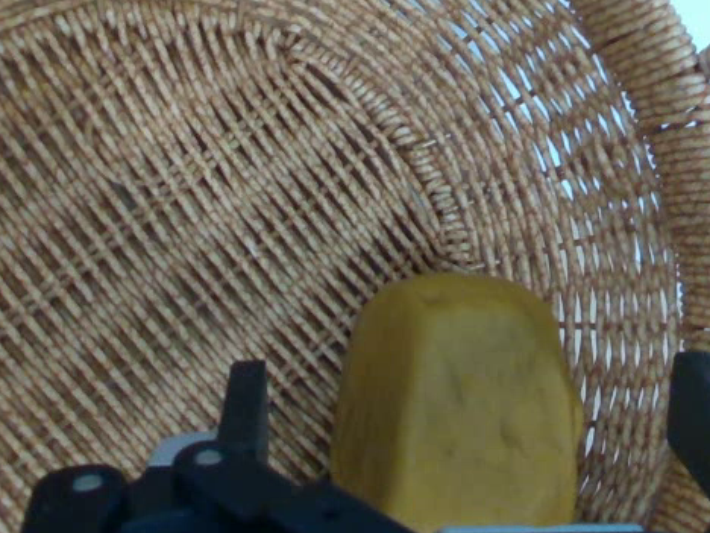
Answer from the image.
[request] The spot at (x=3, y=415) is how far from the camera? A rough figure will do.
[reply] 24 centimetres
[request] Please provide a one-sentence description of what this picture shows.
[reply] A smooth, mustard-yellow, block-like object lies in a brown woven basket, with the dark fingers of a gripper visible on either side of it.
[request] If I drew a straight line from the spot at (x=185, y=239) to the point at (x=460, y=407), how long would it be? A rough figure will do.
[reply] 9 centimetres
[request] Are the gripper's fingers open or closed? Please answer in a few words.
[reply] Open, with the fingers apart.
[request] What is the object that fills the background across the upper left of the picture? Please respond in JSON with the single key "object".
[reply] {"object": "woven basket"}
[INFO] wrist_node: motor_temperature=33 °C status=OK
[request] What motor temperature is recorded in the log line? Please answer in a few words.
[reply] 33 °C
